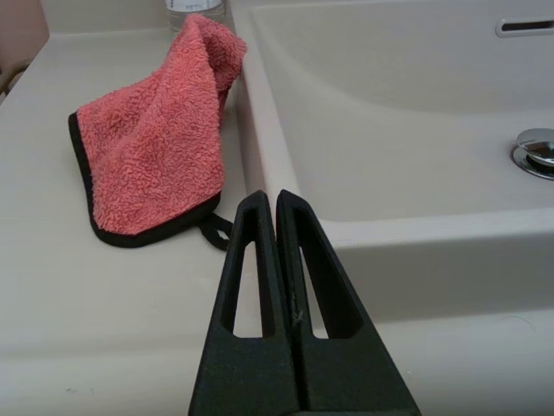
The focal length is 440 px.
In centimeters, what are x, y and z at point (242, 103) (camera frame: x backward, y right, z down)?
(-31.7, -2.6, -7.5)

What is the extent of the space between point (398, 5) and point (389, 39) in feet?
0.108

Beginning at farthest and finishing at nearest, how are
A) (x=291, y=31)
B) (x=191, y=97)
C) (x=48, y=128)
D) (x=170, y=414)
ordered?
(x=291, y=31)
(x=48, y=128)
(x=191, y=97)
(x=170, y=414)

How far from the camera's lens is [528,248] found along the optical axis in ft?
0.635

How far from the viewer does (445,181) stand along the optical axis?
1.317 ft

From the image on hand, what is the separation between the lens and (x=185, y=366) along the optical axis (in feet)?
0.625

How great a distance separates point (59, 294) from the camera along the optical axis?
0.223 m

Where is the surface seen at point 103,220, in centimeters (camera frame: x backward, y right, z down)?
(-25.1, -10.4, 0.8)

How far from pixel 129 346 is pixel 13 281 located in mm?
86

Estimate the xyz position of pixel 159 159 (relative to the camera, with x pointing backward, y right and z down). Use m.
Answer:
(-0.251, -0.070, -0.028)

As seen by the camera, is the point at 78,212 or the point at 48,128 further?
the point at 48,128

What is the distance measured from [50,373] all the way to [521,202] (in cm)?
36.9

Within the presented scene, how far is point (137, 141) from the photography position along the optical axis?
25.1cm

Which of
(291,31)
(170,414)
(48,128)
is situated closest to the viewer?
(170,414)

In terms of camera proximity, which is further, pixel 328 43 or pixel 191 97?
pixel 328 43

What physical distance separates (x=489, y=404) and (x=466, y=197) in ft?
0.696

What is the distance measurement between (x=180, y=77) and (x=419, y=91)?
0.327 meters

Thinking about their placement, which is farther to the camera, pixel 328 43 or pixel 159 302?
pixel 328 43

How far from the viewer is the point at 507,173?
1.368ft

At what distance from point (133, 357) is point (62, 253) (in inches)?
3.60

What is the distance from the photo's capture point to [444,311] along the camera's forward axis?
0.693ft

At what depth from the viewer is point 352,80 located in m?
0.492

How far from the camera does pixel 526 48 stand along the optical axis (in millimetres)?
489
